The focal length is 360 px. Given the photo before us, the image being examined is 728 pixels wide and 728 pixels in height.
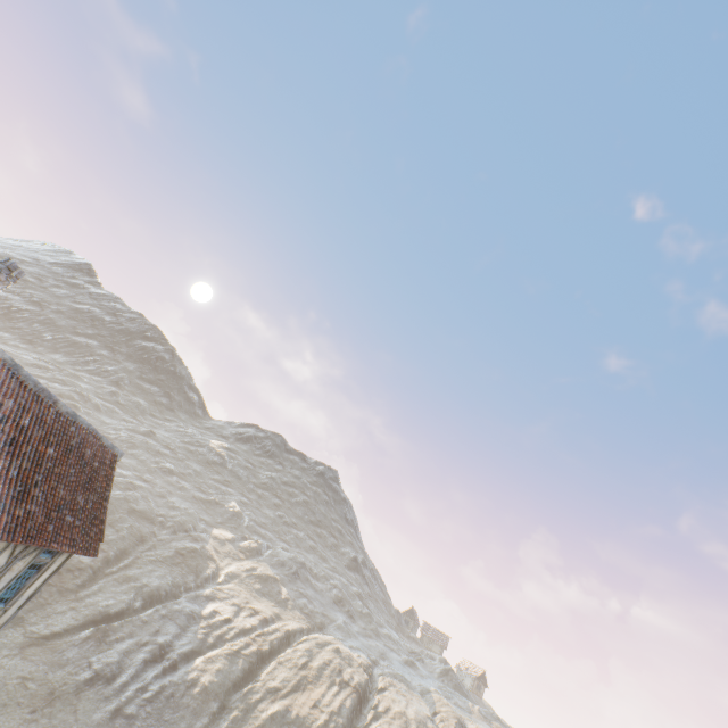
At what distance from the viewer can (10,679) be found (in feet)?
71.3

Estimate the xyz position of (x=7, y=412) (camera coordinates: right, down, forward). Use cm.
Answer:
(-885, 120, 903)

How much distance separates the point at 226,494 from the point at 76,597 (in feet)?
140

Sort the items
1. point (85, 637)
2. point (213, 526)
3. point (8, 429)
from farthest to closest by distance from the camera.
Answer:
point (213, 526), point (85, 637), point (8, 429)

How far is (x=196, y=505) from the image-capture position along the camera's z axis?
5791 cm

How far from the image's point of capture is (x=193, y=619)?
34281mm

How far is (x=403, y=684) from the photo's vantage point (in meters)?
43.1

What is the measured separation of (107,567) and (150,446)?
116 ft

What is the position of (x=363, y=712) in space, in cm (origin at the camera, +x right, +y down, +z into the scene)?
(-5, 3352, 3500)

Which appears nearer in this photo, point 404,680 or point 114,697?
point 114,697

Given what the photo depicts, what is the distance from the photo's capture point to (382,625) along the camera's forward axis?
6762 cm

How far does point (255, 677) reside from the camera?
32.6 metres

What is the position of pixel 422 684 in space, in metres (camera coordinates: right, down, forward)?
(7.67, 41.92, 47.66)

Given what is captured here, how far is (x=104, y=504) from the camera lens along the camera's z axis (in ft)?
45.4

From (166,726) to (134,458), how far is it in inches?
1680

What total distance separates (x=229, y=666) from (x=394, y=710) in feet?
55.8

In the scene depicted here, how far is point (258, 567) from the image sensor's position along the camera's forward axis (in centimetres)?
5209

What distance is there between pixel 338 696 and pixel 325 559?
4472 centimetres

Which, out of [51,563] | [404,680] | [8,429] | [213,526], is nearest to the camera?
[8,429]

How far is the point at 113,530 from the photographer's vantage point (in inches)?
1512

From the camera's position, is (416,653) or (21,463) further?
(416,653)

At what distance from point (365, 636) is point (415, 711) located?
19034 millimetres

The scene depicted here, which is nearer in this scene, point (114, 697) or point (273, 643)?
point (114, 697)
